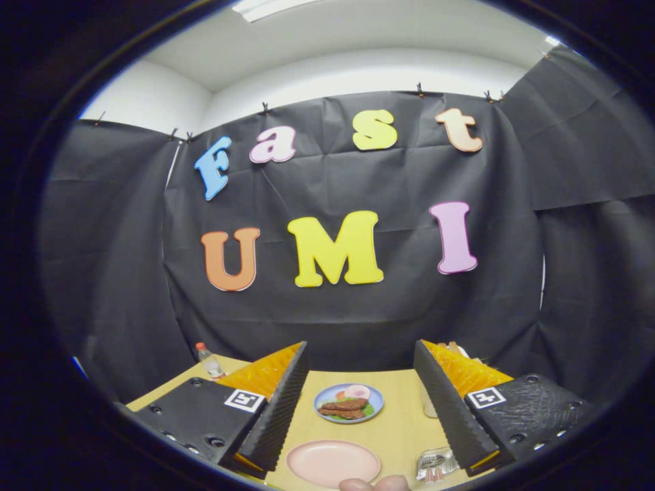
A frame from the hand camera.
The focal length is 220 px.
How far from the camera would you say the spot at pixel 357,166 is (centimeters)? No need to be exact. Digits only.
83
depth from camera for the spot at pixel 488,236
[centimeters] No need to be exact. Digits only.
70
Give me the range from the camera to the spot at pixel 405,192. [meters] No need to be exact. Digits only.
0.80
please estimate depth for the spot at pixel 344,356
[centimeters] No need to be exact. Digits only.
79
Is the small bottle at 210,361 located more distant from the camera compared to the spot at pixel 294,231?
no
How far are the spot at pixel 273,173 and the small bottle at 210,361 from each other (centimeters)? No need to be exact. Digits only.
86
